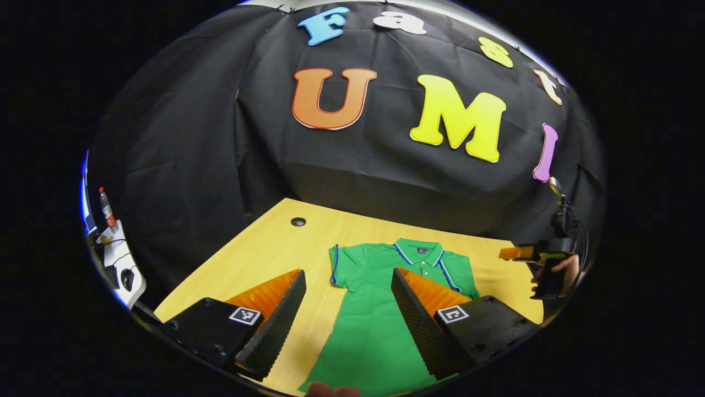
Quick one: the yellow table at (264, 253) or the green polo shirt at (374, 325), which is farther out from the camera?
the yellow table

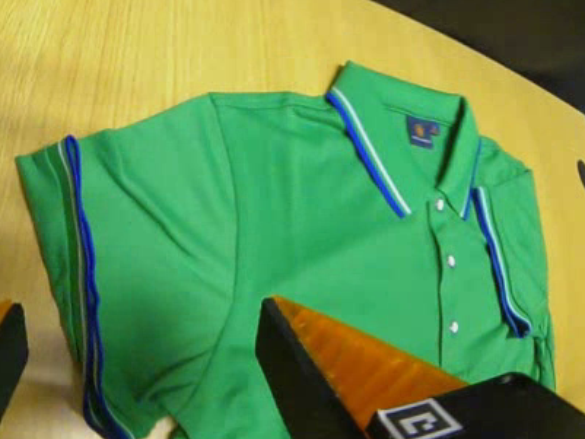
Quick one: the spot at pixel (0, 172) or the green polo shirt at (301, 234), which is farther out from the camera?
the green polo shirt at (301, 234)

